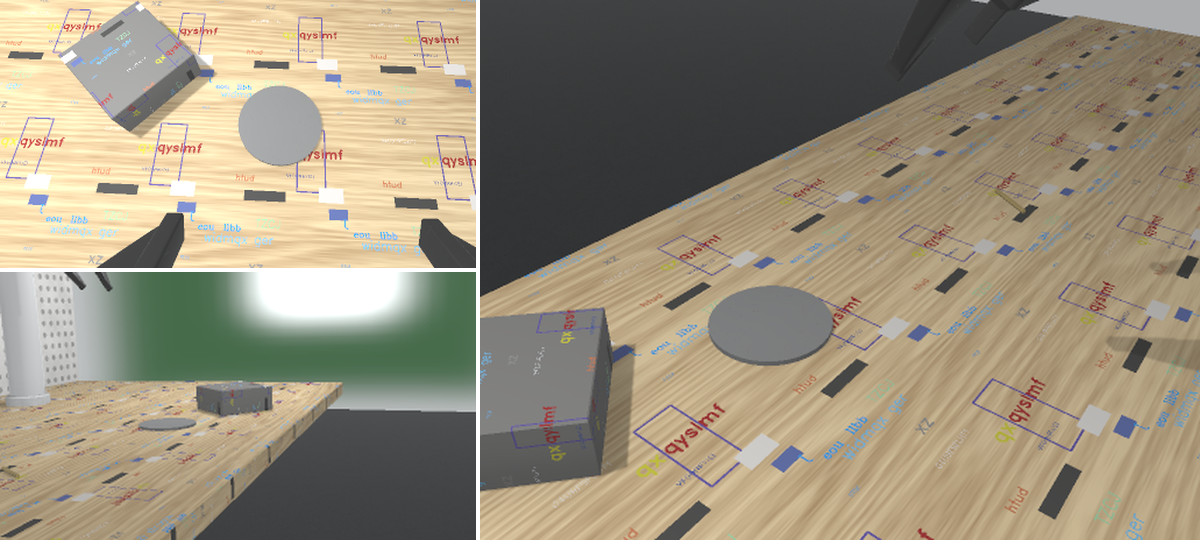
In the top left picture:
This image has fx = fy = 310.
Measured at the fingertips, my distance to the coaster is 24 cm.
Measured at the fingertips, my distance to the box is 28 cm.
